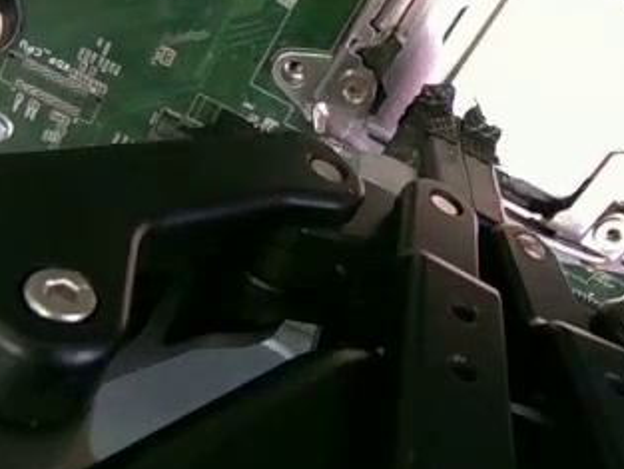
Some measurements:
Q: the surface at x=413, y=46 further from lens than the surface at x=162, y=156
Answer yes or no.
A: yes
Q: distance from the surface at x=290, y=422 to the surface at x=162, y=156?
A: roughly 4.0 cm
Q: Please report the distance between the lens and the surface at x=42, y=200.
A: roughly 8.4 cm
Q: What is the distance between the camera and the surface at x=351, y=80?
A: roughly 16.5 cm
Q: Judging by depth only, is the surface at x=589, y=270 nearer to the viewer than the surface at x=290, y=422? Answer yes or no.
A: no
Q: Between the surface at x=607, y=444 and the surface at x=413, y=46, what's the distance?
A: roughly 9.9 cm
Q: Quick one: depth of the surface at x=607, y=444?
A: roughly 8.0 cm
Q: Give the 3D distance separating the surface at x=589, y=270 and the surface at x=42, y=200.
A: roughly 14.2 cm
